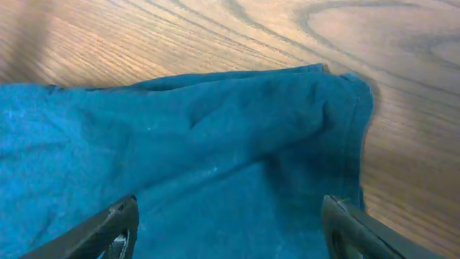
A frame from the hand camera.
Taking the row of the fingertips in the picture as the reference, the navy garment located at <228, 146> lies above it.
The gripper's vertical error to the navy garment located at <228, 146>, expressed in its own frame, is 2.7 cm down.
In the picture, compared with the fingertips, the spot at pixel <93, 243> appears lower.
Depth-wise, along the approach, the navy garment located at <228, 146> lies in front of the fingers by 10.7 cm.
